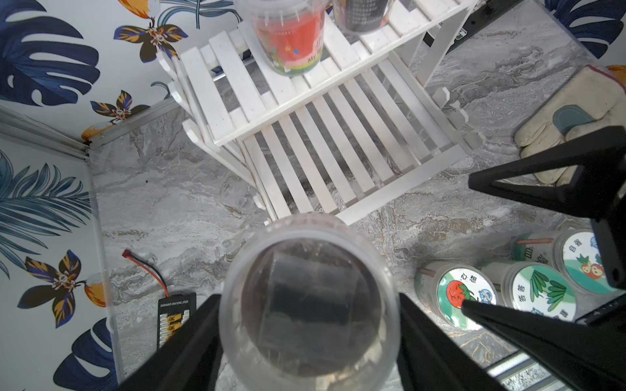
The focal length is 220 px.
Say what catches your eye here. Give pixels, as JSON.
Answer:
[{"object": "seed container", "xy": [310, 304]}]

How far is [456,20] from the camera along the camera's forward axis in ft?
0.756

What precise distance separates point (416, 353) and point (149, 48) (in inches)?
24.44

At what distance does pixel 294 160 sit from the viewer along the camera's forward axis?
35.3cm

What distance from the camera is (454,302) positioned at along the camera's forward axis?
0.307m

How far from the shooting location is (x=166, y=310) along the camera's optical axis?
419 millimetres

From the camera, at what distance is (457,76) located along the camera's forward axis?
0.481 m

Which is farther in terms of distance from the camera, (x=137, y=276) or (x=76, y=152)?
(x=76, y=152)

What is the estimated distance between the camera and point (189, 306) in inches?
16.24

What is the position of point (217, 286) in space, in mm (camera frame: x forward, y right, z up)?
(428, -177, -190)

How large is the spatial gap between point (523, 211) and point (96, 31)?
0.839m

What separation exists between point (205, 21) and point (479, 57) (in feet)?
1.972

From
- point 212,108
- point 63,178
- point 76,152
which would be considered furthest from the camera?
point 76,152

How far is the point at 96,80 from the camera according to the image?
0.463 metres

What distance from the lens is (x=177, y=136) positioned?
1.708ft

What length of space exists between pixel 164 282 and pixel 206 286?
86 mm

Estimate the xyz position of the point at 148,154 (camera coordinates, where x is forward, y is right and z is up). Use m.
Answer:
(0.517, -0.376, 0.063)

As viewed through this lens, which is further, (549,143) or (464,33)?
(464,33)
